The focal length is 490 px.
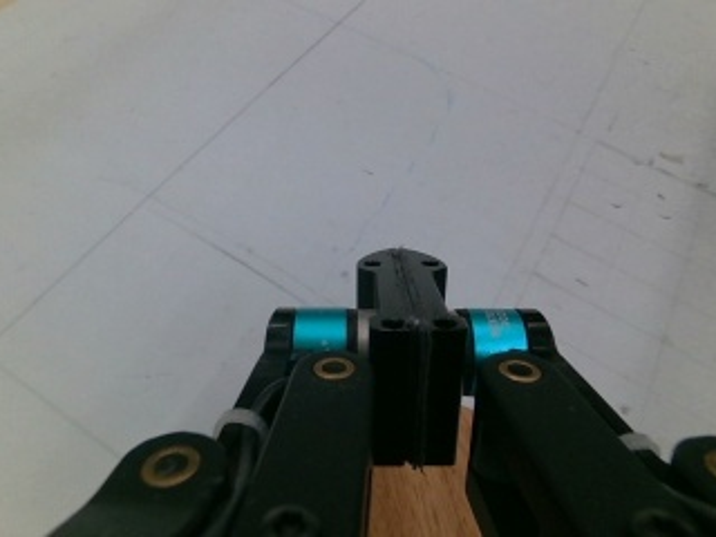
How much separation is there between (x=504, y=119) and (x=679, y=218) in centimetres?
8.0

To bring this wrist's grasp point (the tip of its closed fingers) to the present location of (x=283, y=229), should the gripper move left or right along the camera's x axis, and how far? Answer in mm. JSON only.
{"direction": "left", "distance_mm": 34}

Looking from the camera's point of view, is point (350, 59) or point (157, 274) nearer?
point (157, 274)

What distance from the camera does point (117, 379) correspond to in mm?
142

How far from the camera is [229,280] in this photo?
0.161 meters

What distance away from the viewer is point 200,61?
214 millimetres

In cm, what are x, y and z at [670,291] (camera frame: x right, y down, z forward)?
(11.2, 0.8, 17.6)

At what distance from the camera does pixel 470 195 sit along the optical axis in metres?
0.189

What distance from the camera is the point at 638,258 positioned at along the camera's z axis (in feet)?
0.597

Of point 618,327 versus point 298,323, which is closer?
point 298,323

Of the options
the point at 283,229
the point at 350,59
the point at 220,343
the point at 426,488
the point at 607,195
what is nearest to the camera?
the point at 426,488

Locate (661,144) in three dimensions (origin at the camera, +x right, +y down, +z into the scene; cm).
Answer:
(13.3, -5.4, 21.4)

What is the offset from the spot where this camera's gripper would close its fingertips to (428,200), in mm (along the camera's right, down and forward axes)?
(19, -34, 73)

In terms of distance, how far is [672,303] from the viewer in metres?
0.173

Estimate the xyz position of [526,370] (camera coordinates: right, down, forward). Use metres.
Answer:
(0.023, 0.014, 0.067)

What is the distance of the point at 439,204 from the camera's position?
186 mm

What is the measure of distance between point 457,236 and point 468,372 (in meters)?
0.108

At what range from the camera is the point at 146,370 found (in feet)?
0.473

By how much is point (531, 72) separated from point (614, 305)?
121mm

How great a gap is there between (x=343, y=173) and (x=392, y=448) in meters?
0.131

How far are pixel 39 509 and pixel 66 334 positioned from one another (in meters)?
0.049

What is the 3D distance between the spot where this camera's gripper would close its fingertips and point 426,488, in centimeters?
5.0

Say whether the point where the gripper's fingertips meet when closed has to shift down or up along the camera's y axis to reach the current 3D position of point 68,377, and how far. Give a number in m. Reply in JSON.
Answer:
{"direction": "down", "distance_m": 0.025}

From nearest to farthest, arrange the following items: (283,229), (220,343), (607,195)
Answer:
(220,343), (283,229), (607,195)

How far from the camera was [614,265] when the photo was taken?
179mm

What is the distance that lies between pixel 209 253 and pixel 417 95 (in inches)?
4.60

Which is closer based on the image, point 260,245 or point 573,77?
point 260,245
